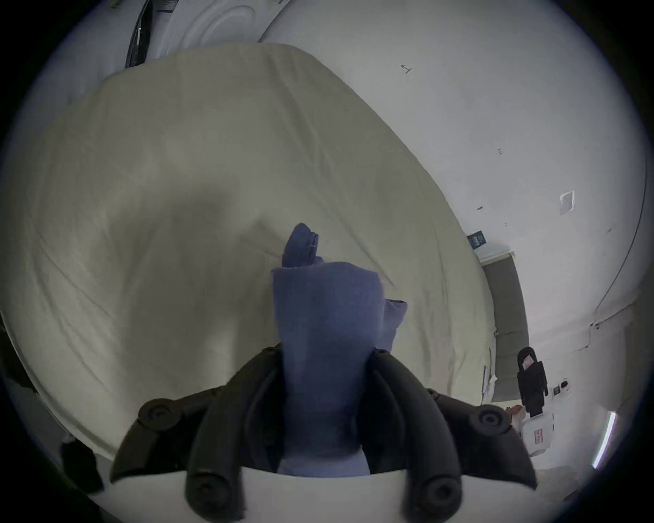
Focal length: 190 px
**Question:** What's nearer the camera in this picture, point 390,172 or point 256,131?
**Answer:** point 256,131

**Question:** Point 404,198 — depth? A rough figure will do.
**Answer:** roughly 472 mm

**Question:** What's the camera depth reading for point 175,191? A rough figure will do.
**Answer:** roughly 135 mm

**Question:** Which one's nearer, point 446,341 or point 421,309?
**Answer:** point 421,309

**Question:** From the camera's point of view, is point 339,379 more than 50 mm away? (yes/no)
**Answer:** yes

